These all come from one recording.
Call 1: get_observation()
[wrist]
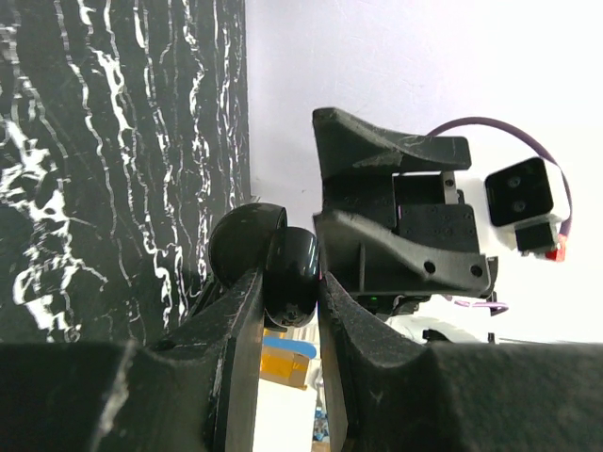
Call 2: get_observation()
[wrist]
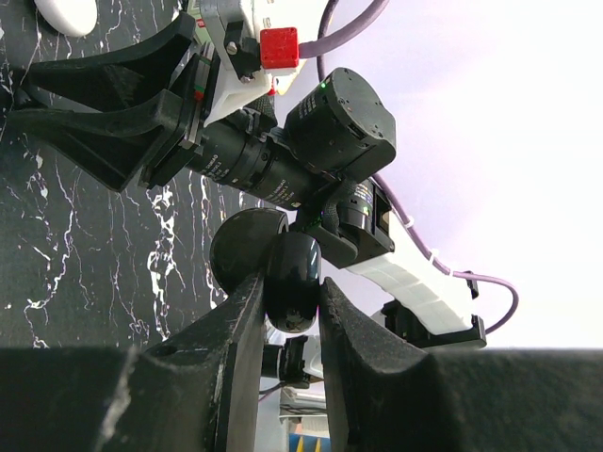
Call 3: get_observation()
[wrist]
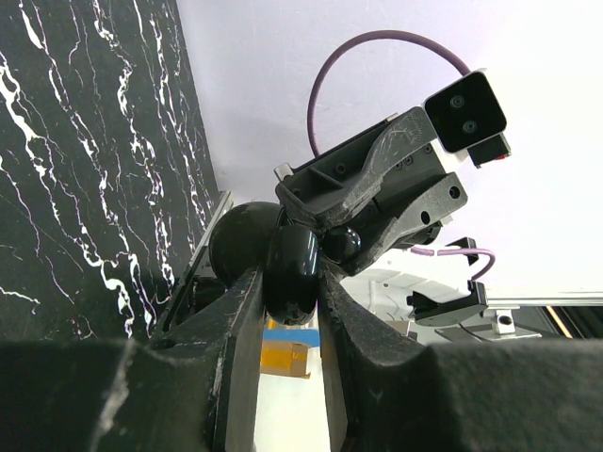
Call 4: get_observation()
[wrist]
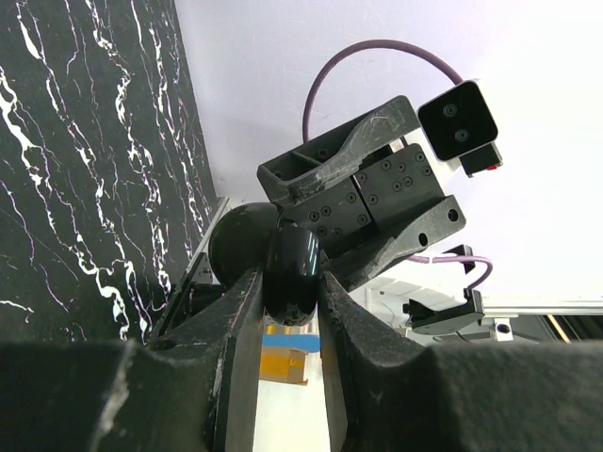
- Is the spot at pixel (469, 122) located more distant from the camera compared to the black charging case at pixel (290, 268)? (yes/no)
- yes
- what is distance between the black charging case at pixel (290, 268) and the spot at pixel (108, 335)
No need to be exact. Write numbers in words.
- three hundred thirty-three millimetres
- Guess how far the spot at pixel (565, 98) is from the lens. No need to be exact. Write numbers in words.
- six hundred twenty-seven millimetres
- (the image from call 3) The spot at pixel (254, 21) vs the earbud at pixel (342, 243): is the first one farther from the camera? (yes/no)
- yes
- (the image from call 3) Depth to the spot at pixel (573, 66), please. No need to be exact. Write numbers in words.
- six hundred five millimetres
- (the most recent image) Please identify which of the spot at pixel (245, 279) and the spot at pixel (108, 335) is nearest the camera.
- the spot at pixel (245, 279)
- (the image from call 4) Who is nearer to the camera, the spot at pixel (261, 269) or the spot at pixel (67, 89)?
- the spot at pixel (261, 269)
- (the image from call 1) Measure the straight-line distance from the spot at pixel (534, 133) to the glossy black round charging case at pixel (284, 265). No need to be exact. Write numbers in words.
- seven hundred ten millimetres
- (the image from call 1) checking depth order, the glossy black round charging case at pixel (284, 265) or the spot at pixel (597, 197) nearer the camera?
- the glossy black round charging case at pixel (284, 265)
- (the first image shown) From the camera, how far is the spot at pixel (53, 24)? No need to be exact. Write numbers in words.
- two hundred twenty-six millimetres
